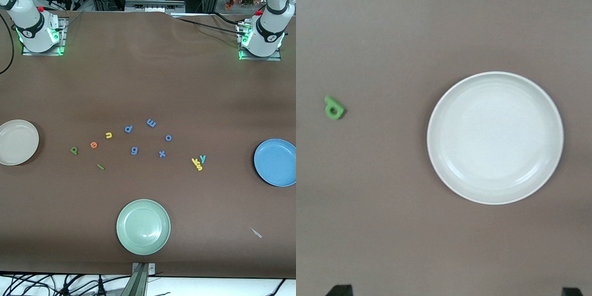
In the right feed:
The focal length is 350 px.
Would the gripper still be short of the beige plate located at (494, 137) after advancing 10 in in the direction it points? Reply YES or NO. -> YES
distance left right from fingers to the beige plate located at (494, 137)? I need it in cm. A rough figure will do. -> right by 3 cm
